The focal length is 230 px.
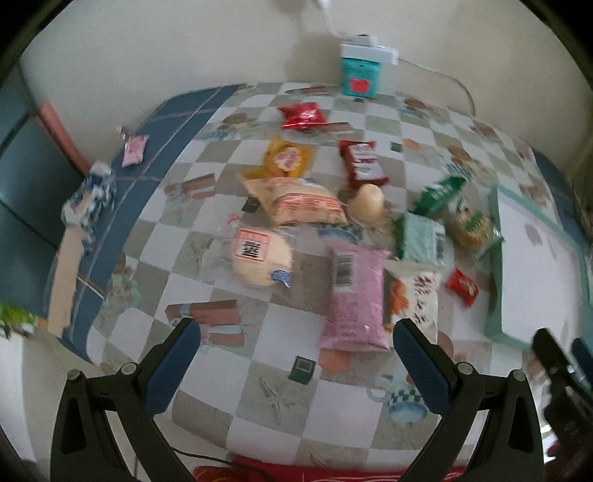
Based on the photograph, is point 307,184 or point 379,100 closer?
point 307,184

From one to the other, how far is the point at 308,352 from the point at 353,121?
36.9cm

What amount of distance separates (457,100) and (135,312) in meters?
0.75

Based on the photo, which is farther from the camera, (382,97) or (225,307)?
(382,97)

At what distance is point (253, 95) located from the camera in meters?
0.42

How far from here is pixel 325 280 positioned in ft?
0.75

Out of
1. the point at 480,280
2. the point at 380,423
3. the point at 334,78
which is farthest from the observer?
the point at 334,78

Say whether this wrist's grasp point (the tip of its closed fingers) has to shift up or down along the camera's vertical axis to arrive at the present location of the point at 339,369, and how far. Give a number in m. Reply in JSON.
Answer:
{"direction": "down", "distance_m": 0.071}

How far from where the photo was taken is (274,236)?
20.6cm

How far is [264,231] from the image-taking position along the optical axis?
0.20m

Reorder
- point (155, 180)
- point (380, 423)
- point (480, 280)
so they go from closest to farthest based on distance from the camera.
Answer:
point (380, 423), point (480, 280), point (155, 180)

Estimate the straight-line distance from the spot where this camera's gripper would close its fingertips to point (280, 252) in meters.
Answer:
0.09

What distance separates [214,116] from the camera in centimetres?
40.0

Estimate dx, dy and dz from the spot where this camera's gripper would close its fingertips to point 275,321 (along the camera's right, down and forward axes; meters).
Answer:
(-0.020, 0.030, 0.085)

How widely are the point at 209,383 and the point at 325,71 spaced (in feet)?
2.03

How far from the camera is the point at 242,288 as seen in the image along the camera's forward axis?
0.766 feet

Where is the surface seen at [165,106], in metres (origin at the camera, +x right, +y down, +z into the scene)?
(-0.392, -0.446, 0.493)

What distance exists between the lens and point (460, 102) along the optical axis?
34.8 centimetres

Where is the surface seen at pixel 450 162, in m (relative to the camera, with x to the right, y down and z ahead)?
(0.256, -0.153, 0.288)

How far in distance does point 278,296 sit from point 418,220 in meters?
0.17

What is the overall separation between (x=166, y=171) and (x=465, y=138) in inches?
22.71

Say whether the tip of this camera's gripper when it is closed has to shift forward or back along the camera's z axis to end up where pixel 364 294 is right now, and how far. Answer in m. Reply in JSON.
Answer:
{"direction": "forward", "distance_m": 0.051}

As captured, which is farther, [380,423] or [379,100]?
[379,100]

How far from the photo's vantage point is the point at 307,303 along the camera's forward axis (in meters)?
0.22

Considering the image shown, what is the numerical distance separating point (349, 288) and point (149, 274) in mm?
243

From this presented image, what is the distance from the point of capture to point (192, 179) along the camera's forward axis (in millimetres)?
316

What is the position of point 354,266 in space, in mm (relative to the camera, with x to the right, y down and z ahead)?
(52, 10, 196)
